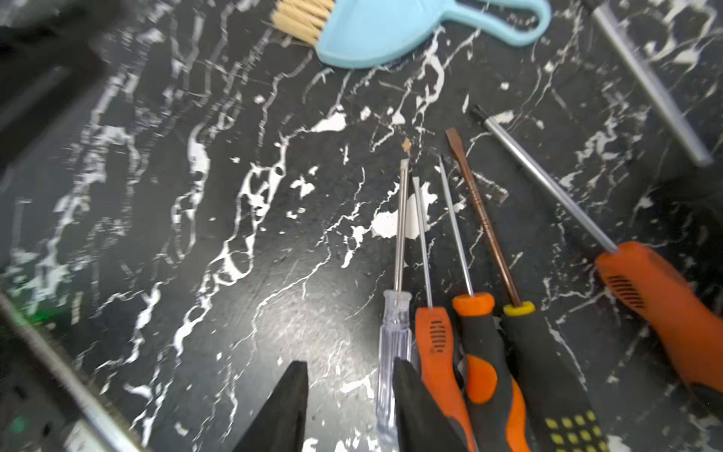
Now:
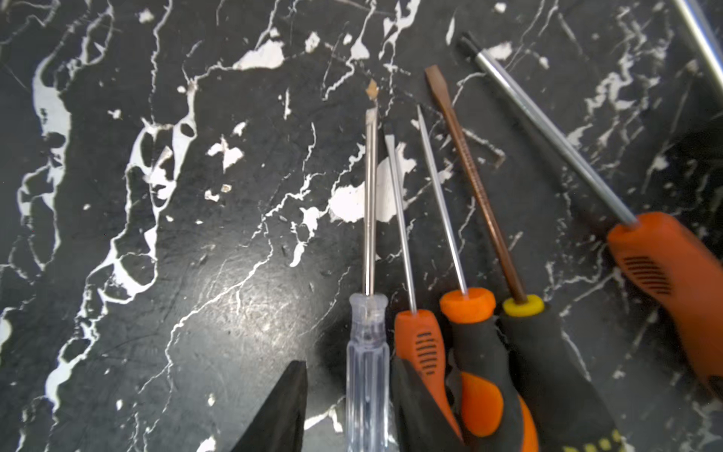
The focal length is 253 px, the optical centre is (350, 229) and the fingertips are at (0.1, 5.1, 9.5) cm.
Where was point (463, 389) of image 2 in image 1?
[469, 367]
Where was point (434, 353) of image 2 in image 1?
[443, 336]
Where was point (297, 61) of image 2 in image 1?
[354, 126]
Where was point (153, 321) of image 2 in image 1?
[246, 299]
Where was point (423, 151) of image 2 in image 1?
[442, 189]
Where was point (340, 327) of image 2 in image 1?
[376, 315]
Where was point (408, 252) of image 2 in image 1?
[427, 262]
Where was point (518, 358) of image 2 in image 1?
[516, 352]
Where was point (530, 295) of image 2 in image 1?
[526, 302]
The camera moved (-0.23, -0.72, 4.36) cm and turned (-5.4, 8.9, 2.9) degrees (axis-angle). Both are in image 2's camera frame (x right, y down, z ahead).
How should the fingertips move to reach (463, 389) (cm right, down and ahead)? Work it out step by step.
Same point in image 1: (469, 367)
Lens distortion: small
Without the rotation = (469, 367) rotated by (5.4, -8.9, -2.9) degrees = (426, 326)
Disparity in y = 326 - 389 = -63 px
Pixels from centre = 326 - 229 = 97 px
Depth = (focal length · move down - pixels from centre · move ahead) / disparity = (253 · (-0.72) - 97 · 4.36) / (-63) = (-182.16 - 422.92) / (-63) = -605.08 / (-63) = 9.6 cm
Right of the camera ≈ 4.3 cm
Down from the camera ≈ 5.7 cm
From the fingertips = (right, down, depth) - fingertips = (4.3, 5.7, 9.6) - (0.1, 5.1, 9.5) = (4.2, 0.6, 0.1) cm
Between the fingers? maybe
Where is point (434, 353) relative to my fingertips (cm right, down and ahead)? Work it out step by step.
Same point in image 1: (443, 336)
Lens distortion: small
Without the rotation = (443, 336) rotated by (5.4, -8.9, -2.9) degrees = (402, 301)
Disparity in y = 301 - 353 = -52 px
Pixels from centre = 301 - 229 = 72 px
Depth = (focal length · move down - pixels from centre · move ahead) / disparity = (253 · (-0.72) - 72 · 4.36) / (-52) = (-182.16 - 313.92) / (-52) = -496.08 / (-52) = 9.5 cm
Right of the camera ≈ 3.2 cm
Down from the camera ≈ 4.4 cm
From the fingertips = (right, down, depth) - fingertips = (3.2, 4.4, 9.5) - (0.1, 5.1, 9.5) = (3.1, -0.7, 0.0) cm
Between the fingers? maybe
